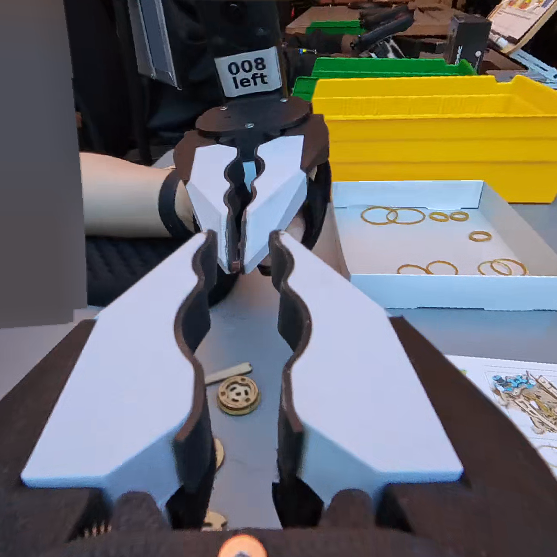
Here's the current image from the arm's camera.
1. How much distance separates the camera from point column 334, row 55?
Its depth is about 1.174m.
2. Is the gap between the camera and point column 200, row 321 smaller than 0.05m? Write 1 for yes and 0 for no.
0
